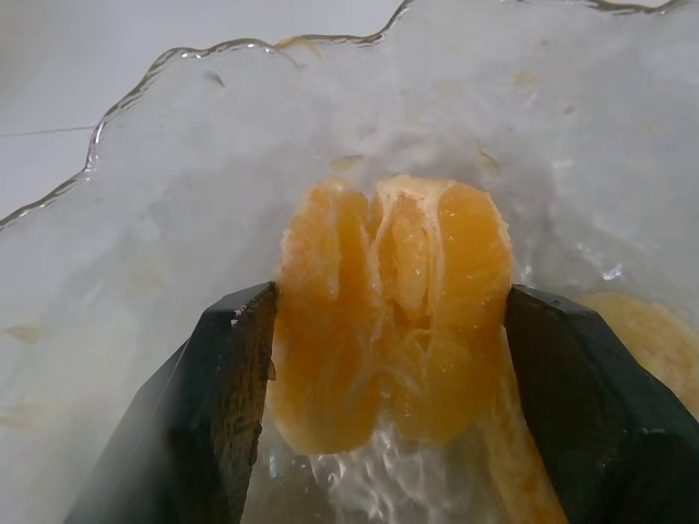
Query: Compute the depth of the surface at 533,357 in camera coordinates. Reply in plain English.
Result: Close to 86 mm.
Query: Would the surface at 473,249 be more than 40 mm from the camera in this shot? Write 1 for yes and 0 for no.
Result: 1
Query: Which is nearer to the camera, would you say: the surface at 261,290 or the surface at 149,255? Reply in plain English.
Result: The nearer one is the surface at 261,290.
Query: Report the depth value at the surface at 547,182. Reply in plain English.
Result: Close to 125 mm.
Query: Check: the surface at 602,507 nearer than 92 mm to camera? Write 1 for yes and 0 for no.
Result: 1
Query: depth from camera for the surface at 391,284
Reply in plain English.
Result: I'd estimate 94 mm.
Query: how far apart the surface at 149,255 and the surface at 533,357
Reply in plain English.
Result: My estimate is 108 mm.
